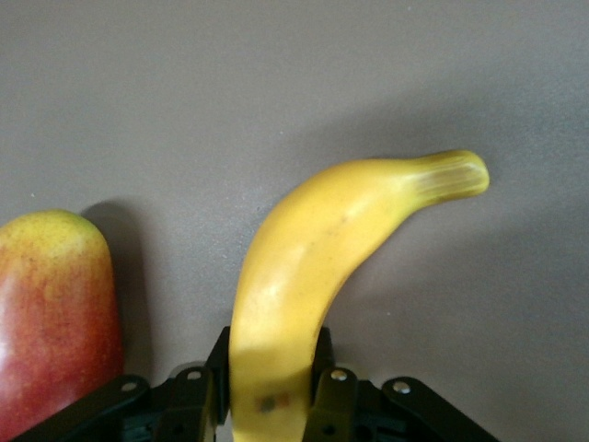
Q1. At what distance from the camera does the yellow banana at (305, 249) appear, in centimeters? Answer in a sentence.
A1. Seen from the camera, the yellow banana at (305, 249) lies at a depth of 11.9 centimeters.

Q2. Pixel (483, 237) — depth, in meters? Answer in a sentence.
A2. From where the picture was taken, pixel (483, 237) is about 0.139 meters away.

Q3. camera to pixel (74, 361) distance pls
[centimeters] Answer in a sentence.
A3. The z-distance from the camera to pixel (74, 361) is 13.7 centimeters.

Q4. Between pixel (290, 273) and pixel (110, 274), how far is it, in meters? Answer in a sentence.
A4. The actual distance between pixel (110, 274) and pixel (290, 273) is close to 0.089 meters.

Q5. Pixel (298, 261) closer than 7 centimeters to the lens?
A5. No.

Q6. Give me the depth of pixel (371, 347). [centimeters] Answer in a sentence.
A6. The distance between the lens and pixel (371, 347) is 15.2 centimeters.

